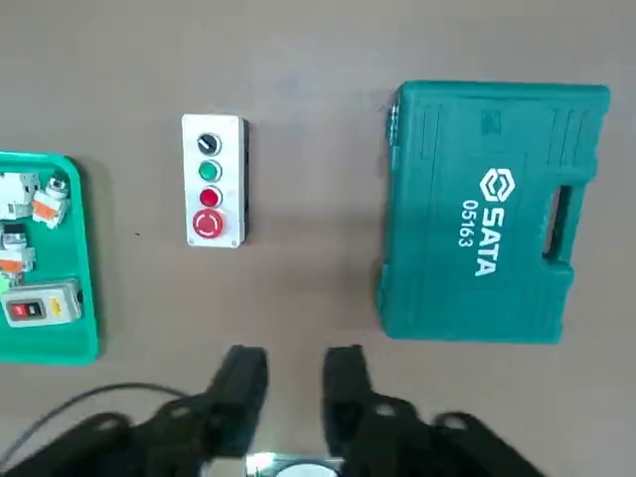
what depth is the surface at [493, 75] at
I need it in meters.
0.515m

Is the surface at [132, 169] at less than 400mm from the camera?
no

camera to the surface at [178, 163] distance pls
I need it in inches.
21.9in

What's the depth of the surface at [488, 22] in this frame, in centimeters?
50.0cm

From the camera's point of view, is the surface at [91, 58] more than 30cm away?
yes

